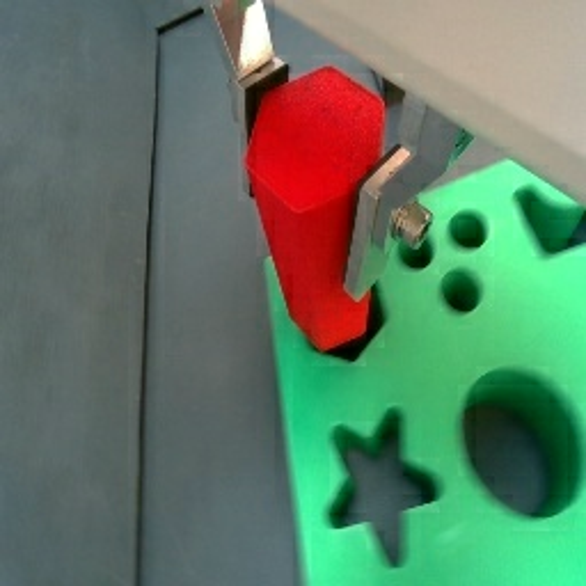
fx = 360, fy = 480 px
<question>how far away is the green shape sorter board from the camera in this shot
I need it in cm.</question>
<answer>In camera coordinates, the green shape sorter board has a depth of 19.4 centimeters.</answer>
